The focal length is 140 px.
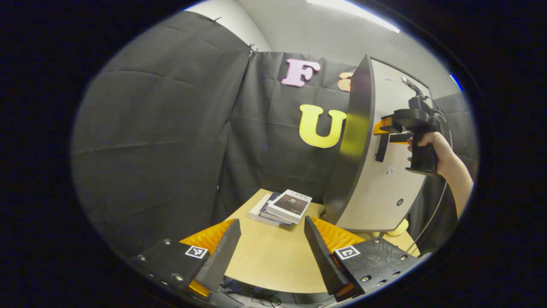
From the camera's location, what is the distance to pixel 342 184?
0.53m

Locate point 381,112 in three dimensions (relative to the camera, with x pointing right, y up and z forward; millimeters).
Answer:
(381, 174, 339)

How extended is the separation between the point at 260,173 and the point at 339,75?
3.756 ft

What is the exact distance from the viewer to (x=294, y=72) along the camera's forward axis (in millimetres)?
909

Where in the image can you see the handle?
[381,147]

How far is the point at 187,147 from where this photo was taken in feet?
2.23

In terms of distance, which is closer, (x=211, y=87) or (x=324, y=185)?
(x=211, y=87)

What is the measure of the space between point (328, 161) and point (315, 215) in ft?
1.40

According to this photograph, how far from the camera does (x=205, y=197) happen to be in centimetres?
85.2

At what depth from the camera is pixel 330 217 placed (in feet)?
1.72

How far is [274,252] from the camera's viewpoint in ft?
1.41

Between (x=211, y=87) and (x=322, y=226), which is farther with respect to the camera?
(x=211, y=87)

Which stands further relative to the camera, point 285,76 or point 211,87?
point 285,76

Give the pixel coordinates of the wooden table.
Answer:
(273, 261)

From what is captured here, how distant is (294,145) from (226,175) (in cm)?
58.0

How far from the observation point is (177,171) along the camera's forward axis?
0.64m

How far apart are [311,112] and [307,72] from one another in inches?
16.83

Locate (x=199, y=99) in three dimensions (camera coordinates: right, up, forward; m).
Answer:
(-0.436, 0.382, 0.669)

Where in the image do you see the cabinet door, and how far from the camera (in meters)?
(384, 184), 0.378 meters

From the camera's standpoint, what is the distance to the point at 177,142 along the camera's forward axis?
614 mm
